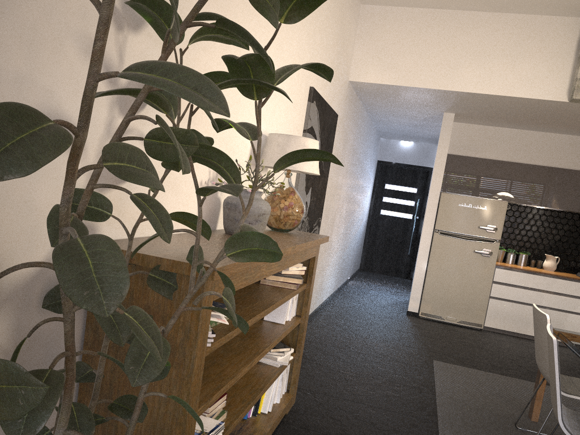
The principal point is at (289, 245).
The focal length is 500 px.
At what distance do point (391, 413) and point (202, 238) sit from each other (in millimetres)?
2110

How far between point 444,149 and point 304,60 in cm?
342

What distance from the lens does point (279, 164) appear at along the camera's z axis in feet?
4.49

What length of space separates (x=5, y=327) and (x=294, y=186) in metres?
2.93

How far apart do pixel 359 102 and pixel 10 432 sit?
6.43 m

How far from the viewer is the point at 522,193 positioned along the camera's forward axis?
662 centimetres

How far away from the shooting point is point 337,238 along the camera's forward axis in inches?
267

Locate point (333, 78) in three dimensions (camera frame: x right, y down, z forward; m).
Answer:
(0.41, -1.59, 4.79)

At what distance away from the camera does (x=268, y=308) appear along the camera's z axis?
2476 millimetres

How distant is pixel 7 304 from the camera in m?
1.35

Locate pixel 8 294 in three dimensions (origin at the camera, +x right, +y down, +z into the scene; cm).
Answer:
(-76, 13, 135)

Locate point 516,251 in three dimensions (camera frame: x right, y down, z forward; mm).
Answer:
(3100, 91, 6871)

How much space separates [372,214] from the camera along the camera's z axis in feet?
33.8

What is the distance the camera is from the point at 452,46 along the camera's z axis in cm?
529

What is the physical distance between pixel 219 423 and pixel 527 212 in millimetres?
6158

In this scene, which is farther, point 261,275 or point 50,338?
point 261,275

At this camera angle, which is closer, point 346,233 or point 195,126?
point 195,126

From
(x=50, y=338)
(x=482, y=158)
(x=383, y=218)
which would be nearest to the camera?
(x=50, y=338)

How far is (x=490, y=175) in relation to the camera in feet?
22.0

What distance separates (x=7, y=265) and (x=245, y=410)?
1400 millimetres

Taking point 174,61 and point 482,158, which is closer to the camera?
point 174,61

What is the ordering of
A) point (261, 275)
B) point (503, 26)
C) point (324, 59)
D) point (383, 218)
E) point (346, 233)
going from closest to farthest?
1. point (261, 275)
2. point (324, 59)
3. point (503, 26)
4. point (346, 233)
5. point (383, 218)

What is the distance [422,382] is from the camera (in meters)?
4.26
